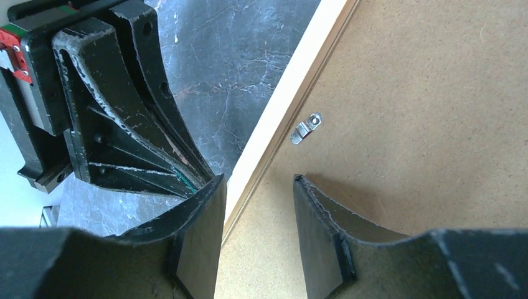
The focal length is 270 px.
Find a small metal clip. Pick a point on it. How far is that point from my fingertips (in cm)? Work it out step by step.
Where the fingertips would meet: pixel (259, 180), depth ≈ 15.0 cm
Small metal clip: pixel (311, 124), depth ≈ 16.3 cm
Ahead = object depth − fingertip depth = 16.3 − 15.0 = 1.3 cm
Right of the fingertips ≈ 3.1 cm
Down from the fingertips ≈ -3.3 cm
Total distance = √(ahead² + right² + down²) = √(1.3² + 3.1² + (-3.3)²) = 4.7 cm
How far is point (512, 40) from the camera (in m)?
0.11
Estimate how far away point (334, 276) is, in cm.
6.4
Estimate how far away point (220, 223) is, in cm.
12.0
